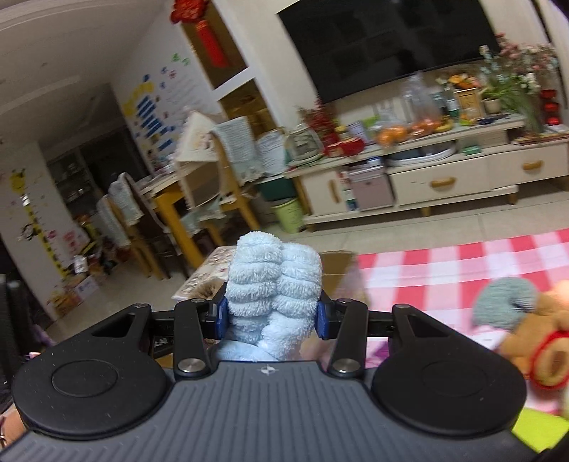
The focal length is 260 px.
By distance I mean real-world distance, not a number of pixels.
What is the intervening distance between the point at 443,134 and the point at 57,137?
4590 millimetres

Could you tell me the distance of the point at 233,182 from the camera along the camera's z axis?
1.593 metres

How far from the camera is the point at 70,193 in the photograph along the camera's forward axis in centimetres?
329.9

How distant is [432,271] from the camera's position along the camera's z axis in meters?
0.355

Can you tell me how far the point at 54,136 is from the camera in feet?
9.148

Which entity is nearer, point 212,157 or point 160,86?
point 212,157

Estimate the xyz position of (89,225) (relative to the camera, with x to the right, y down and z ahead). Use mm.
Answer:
(-2413, 22, 2924)

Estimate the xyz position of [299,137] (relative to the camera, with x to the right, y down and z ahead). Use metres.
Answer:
(0.170, -0.511, 1.501)

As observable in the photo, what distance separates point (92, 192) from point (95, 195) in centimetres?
7.5

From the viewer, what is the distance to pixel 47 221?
8.208ft

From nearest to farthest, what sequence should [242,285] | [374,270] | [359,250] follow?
[242,285] < [374,270] < [359,250]

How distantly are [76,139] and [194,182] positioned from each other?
3416 mm

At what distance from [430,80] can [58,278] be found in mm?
4155

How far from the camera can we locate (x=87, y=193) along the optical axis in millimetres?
3526

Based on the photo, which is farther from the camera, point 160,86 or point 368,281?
point 160,86

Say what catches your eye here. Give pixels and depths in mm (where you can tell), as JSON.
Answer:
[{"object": "teal knitted scrunchie", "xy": [507, 301]}, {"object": "brown teddy bear", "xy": [541, 344]}, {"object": "light blue fluffy headband", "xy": [274, 294], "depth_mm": 114}]

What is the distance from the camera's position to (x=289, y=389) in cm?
5.0

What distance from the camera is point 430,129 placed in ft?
3.249
